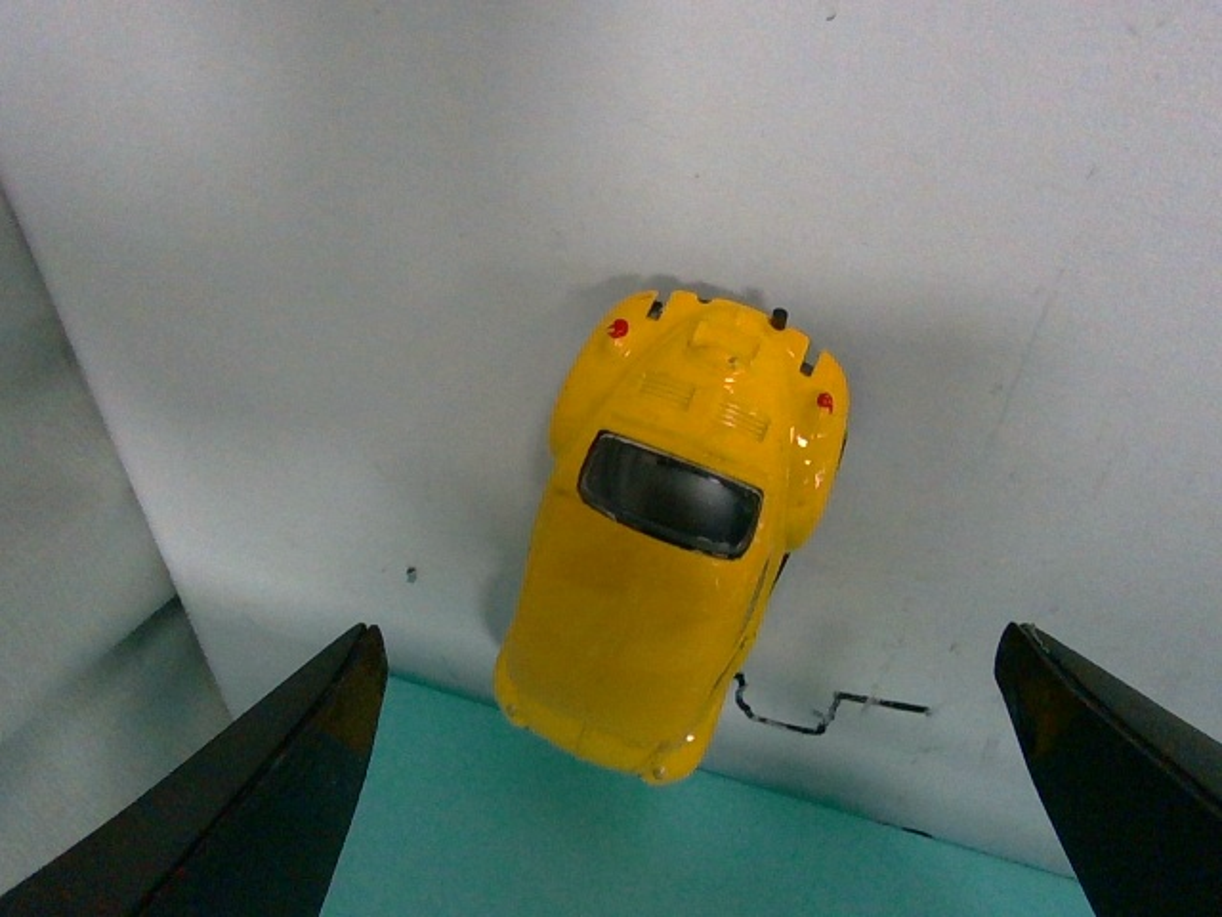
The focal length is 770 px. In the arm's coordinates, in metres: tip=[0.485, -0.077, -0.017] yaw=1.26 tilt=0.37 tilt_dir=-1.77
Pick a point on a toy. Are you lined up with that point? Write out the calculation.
Toy: pixel (697, 430)
Where the gripper would land: (695, 588)
Offset right in the picture ≈ -0.004 m
Offset up in the picture ≈ 0.020 m
Picture right, in the arm's axes = (cos(yaw), sin(yaw)) = (cos(1.26), sin(1.26)) = (0.306, 0.952)
Picture up, in the arm's axes = (-sin(yaw), cos(yaw)) = (-0.952, 0.306)
Move = offset right × picture right + offset up × picture up = -0.004 × (0.306, 0.952) + 0.020 × (-0.952, 0.306) = (-0.020, 0.002) m
Target = tip + move = (0.485, -0.077) + (-0.020, 0.002) = (0.465, -0.075) m
Distance to move = √((-0.020)² + 0.002²) = 0.02010 m
Lined up (within 0.02 m)? 0.02010 ≥ 0.02, so no
